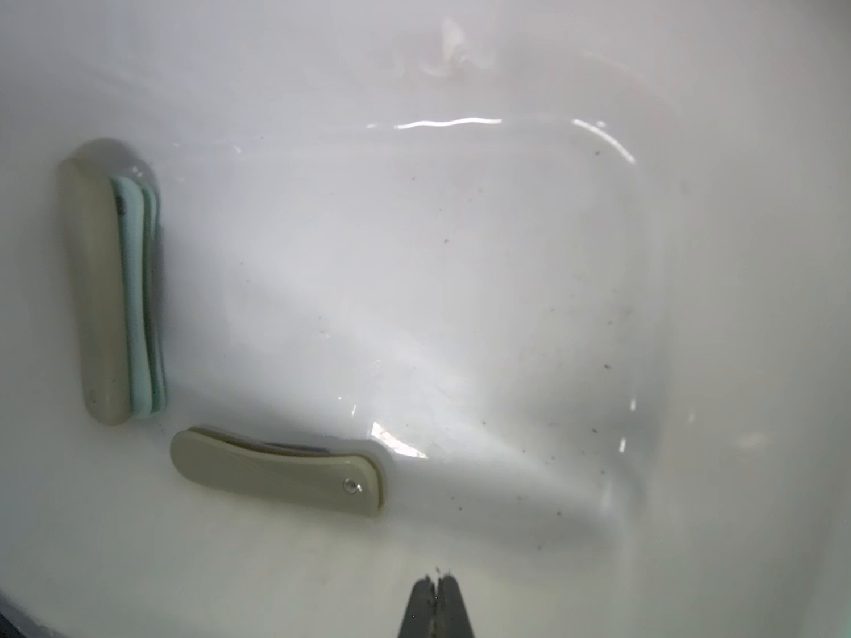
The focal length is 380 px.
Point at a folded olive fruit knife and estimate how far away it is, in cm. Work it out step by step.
Position in the image: (278, 469)
Opposite edges: (271, 500), (281, 445)
Apparent span = sqrt((281 - 271)^2 + (500 - 445)^2) = 56 px
True span: about 2.4 cm
Depth = focal length * true span / apparent span = 380 * 2.4 / 56 = 16.3 cm
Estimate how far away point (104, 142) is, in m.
0.157
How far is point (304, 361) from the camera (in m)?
0.145
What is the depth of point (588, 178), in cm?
10.7
